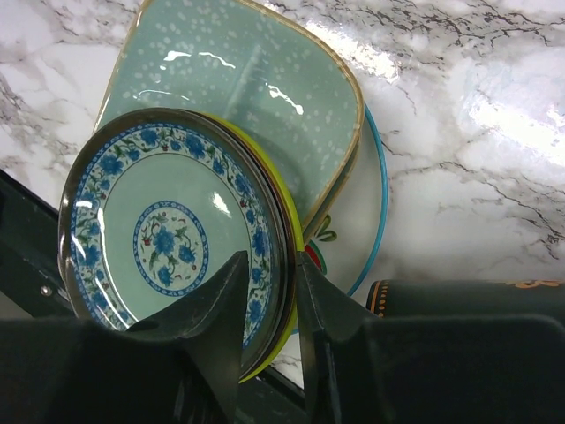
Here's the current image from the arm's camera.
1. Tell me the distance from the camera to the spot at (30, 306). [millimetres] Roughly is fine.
around 367 millimeters
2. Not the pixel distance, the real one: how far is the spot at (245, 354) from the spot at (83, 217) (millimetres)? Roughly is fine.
around 131 millimeters
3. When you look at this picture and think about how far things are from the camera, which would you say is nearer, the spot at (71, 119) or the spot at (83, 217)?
the spot at (83, 217)
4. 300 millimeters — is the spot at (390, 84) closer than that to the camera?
yes
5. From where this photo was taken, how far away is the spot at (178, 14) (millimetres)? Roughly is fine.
around 175 millimeters
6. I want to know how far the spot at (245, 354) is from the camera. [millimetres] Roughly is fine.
around 163 millimeters
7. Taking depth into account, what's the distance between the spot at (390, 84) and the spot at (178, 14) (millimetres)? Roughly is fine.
around 121 millimeters
